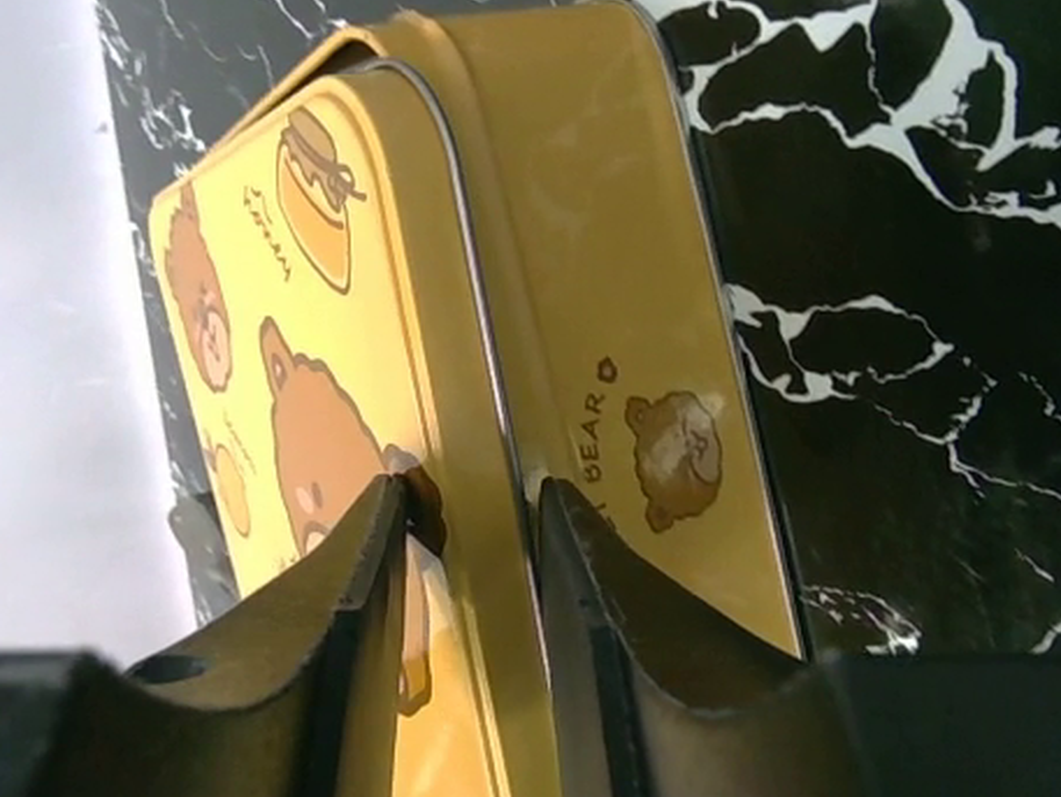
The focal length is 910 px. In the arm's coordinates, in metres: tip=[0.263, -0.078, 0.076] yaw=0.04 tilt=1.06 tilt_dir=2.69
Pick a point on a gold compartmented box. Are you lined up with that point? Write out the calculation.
Gold compartmented box: at (437, 261)
Going straight down, the gripper lands at: (492, 493)
Gap right in the image ~ -0.014 m
Gap up in the image ~ 0.037 m
Image right, in the arm's axes = (cos(yaw), sin(yaw)) = (cos(0.04), sin(0.04)) = (0.999, 0.040)
Image up, in the arm's axes = (-sin(yaw), cos(yaw)) = (-0.040, 0.999)
Move = gap right * image right + gap up * image up = -0.014 * (0.999, 0.040) + 0.037 * (-0.040, 0.999) = (-0.015, 0.036) m
Target = tip + move = (0.263, -0.078) + (-0.015, 0.036) = (0.248, -0.042) m
Length of the move = sqrt((-0.015)**2 + 0.036**2) = 0.039 m
Lined up (within 0.02 m)? 0.039 >= 0.02, so no
